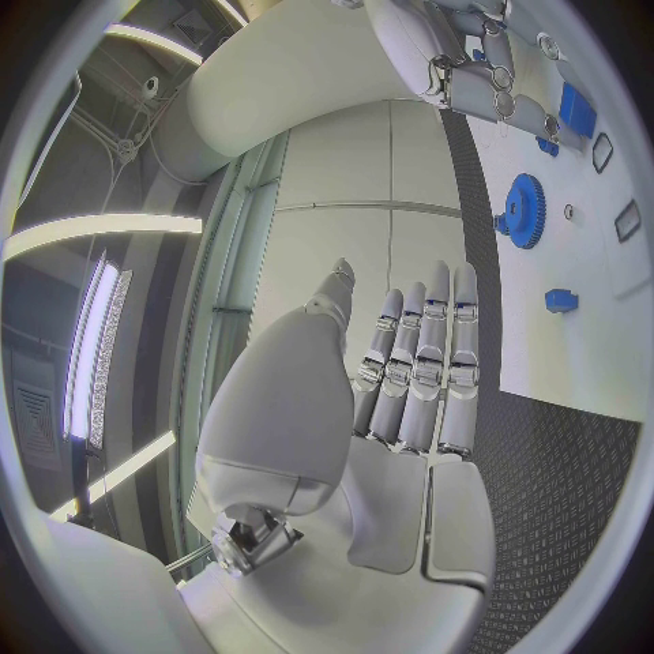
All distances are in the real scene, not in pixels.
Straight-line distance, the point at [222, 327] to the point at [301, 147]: 1.60 metres.
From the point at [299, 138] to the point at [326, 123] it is 0.27 metres.
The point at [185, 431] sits 1.56 metres from the camera.
